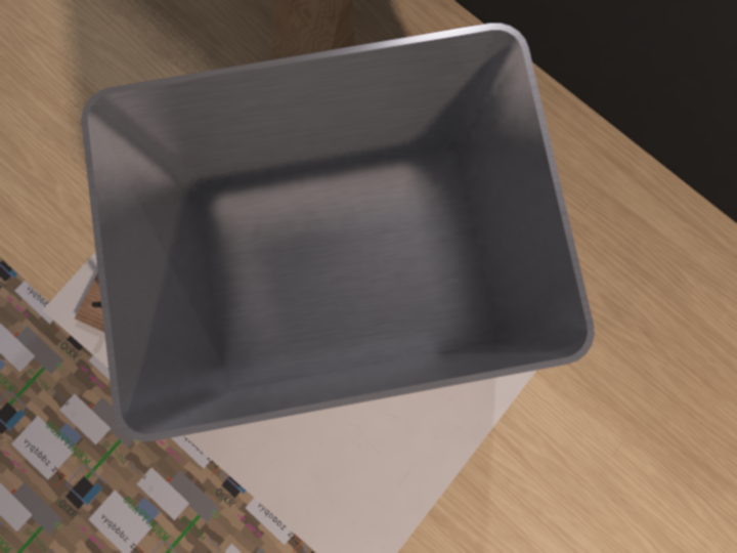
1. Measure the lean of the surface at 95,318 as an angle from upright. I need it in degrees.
90
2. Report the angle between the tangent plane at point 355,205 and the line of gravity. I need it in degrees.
90
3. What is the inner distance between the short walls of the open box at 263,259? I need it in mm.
336
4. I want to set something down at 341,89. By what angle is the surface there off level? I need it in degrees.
90
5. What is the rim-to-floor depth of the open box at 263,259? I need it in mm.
228
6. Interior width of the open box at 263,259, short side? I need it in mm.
254
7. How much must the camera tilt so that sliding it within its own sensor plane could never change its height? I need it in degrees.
7
